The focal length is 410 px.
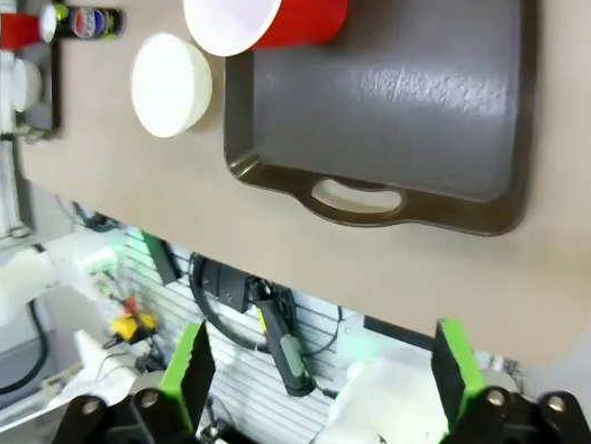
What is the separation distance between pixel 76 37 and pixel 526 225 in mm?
571

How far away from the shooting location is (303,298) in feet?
2.063

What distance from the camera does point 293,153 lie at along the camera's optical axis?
388 millimetres

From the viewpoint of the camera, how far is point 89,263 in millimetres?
888

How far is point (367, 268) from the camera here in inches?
14.75

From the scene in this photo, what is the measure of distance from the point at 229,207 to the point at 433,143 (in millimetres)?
245

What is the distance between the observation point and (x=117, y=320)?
36.03 inches

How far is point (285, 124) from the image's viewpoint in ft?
1.258

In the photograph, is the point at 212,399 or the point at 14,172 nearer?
the point at 212,399

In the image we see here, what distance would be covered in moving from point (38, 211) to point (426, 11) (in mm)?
3965

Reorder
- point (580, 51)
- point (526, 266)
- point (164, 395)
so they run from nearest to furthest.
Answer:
point (164, 395) → point (580, 51) → point (526, 266)

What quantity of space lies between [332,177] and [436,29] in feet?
0.523

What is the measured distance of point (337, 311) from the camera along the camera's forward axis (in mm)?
596

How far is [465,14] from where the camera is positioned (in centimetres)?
26.0

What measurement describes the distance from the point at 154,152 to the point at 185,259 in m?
0.307

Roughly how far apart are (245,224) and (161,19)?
11.18 inches

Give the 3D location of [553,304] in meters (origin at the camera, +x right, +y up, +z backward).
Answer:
(0.207, -0.067, -0.278)

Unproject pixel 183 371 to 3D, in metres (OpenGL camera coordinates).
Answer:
(-0.033, -0.044, -0.111)

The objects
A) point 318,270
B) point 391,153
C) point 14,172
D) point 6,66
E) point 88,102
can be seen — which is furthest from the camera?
point 14,172

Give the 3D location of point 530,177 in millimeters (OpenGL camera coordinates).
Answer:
(160, 30, -244)

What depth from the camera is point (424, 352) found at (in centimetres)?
51.4

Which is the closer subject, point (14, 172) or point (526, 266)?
point (526, 266)

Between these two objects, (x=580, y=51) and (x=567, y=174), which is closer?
(x=580, y=51)
